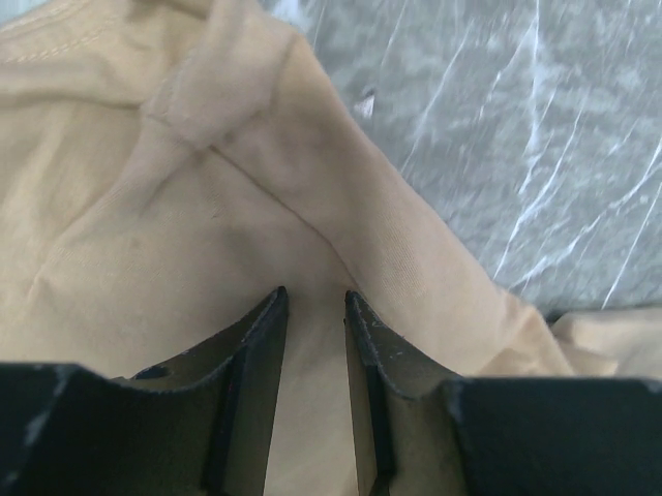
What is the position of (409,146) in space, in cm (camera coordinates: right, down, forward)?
(3.2, -4.2, 16.2)

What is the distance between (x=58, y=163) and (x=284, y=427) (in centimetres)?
13.2

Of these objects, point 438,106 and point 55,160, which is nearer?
point 55,160

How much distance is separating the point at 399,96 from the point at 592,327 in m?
0.187

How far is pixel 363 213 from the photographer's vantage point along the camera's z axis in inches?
6.22

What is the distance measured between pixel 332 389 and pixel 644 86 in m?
0.230

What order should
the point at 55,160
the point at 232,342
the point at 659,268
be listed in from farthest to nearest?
1. the point at 659,268
2. the point at 55,160
3. the point at 232,342

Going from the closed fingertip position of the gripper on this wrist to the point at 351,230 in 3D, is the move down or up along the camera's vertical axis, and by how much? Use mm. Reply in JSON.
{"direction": "up", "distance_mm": 25}

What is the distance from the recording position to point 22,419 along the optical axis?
31 mm

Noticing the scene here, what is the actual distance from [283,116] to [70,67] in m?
0.063

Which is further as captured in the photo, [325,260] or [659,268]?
[659,268]

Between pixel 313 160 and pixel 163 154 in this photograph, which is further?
pixel 313 160

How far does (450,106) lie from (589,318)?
16.1cm

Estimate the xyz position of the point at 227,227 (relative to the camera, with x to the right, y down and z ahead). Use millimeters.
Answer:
(-36, -8, 143)

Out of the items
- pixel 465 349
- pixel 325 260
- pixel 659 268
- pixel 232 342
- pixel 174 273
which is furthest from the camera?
pixel 659 268

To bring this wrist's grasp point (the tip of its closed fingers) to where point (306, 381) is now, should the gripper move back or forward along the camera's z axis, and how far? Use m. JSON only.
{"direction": "forward", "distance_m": 0.026}

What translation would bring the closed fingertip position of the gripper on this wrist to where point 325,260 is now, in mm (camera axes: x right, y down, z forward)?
(4, -14, 13)

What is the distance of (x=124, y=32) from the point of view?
0.114 m

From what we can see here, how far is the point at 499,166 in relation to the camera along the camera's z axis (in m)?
0.186

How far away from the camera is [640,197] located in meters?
0.242

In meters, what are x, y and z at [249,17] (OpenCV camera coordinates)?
(-0.025, -0.072, 0.124)

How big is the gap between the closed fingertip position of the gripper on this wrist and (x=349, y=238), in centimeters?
2.9

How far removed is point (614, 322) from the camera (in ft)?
0.816

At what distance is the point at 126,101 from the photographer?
119 mm

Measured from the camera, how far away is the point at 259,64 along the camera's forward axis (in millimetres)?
130

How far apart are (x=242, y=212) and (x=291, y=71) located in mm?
51

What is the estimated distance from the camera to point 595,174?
0.218 m
